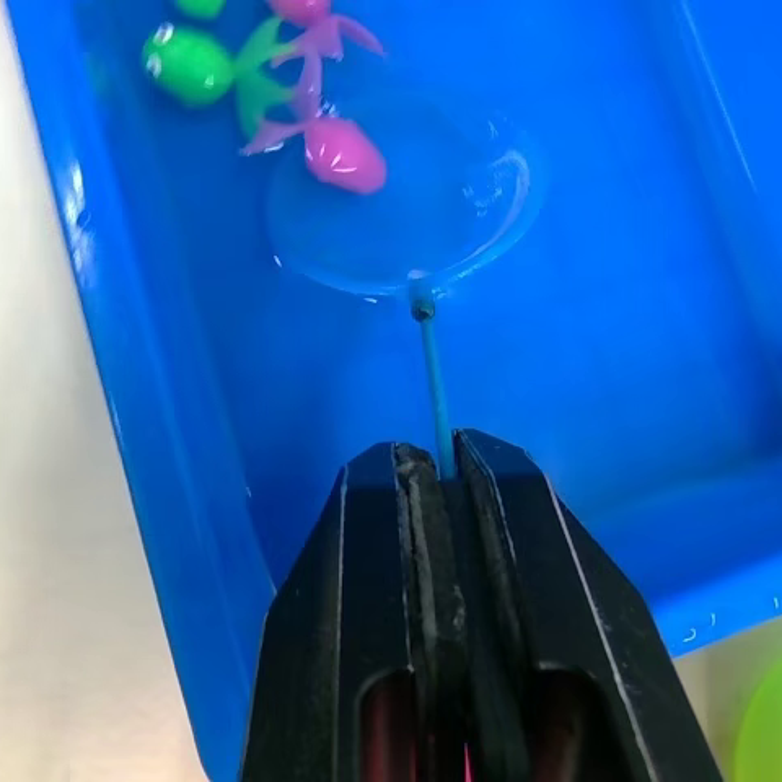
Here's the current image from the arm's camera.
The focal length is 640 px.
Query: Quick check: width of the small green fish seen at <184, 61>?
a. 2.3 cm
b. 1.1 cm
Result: a.
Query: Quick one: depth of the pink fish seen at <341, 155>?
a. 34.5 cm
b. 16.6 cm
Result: b.
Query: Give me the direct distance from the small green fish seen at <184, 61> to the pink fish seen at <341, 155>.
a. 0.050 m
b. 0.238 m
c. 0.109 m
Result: a.
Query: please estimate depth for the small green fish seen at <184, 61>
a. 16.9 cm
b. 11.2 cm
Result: a.
